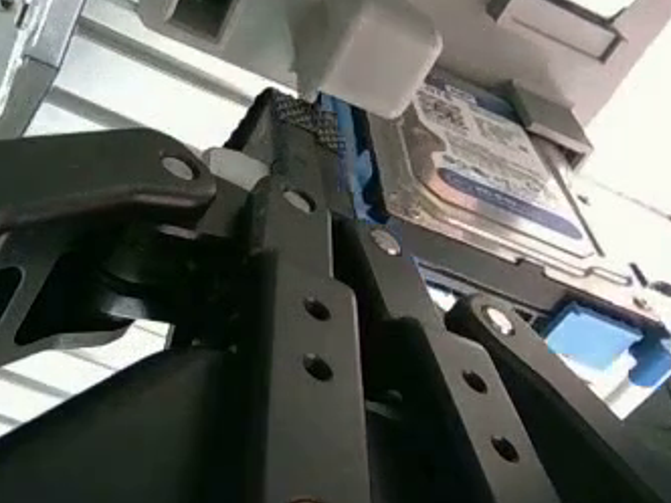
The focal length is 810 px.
distance from pixel x=492, y=223 to pixel x=288, y=261? Measure in cm. A rough figure will do. Reply in plain English. roughly 17 cm
distance from pixel x=188, y=79 to pixel x=205, y=479? Measure in cm. A rough figure will do. Reply in plain English. roughly 32 cm
distance from pixel x=585, y=176 to pixel x=374, y=451? Measure in cm. A rough figure will do. Reply in plain English. roughly 36 cm
How far does the camera sit from pixel x=492, y=223? Measure in cm. A rough figure will do. Reply in plain English. Its depth is about 27 cm.
Depth reading at pixel x=585, y=176? Measure in cm. A rough figure will do. Reply in plain English. It's 42 cm away.
How far is pixel x=188, y=79 from where the picture was taken? Measure in cm. A rough figure will do. Reply in plain English. 38 cm, roughly.
What's the camera's distance to pixel x=288, y=261? Measure in cm. A rough figure will do. Reply in plain English. That's 10 cm.
Depth to pixel x=269, y=419, please. Measure in cm. A rough figure will do. Reply in plain English. The camera is 7 cm from pixel x=269, y=419.
